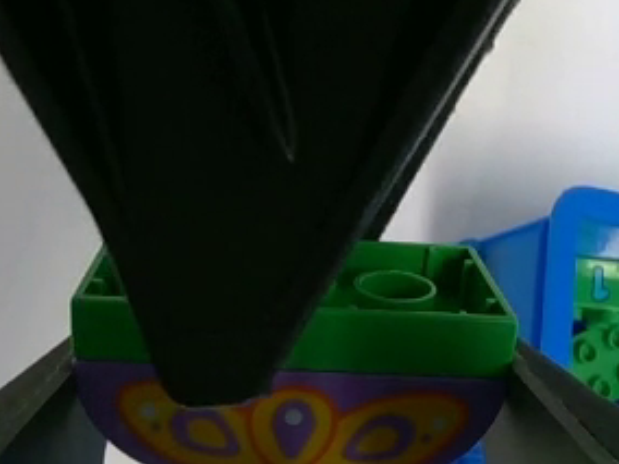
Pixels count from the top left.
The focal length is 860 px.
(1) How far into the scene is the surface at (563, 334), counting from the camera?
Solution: 26.9 centimetres
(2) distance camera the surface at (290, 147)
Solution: 8.4 centimetres
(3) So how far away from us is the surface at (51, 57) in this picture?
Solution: 8.3 centimetres
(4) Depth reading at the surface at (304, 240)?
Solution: 8.9 centimetres
